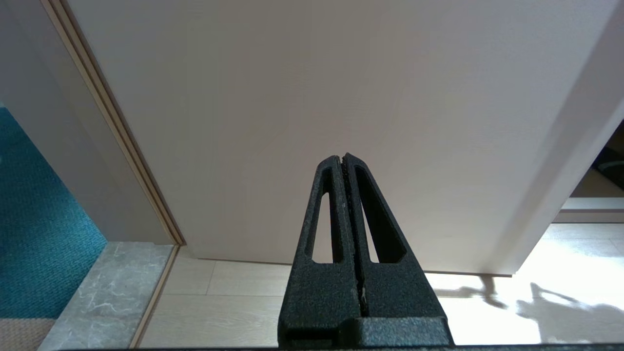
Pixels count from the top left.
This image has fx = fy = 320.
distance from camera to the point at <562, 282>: 0.884m.
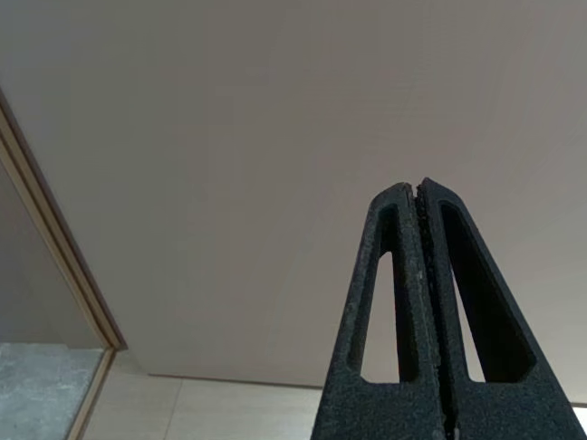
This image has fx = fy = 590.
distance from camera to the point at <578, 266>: 0.688m.
